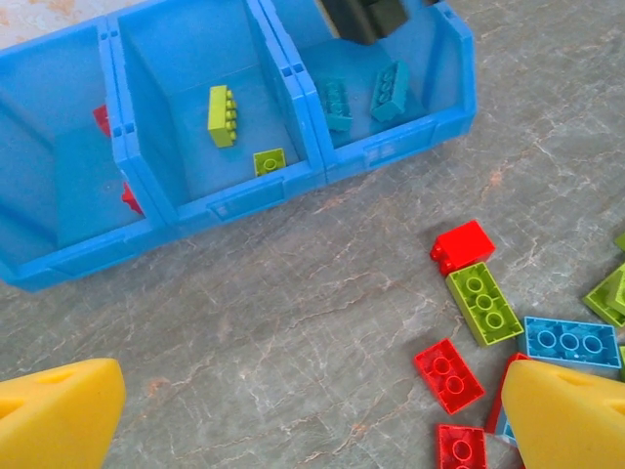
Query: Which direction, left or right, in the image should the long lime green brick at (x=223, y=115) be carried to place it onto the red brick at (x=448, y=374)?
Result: Right.
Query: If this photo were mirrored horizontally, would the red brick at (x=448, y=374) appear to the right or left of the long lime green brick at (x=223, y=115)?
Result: Left.
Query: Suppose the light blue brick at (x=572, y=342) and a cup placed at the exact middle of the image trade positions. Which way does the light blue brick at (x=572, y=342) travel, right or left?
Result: Left.
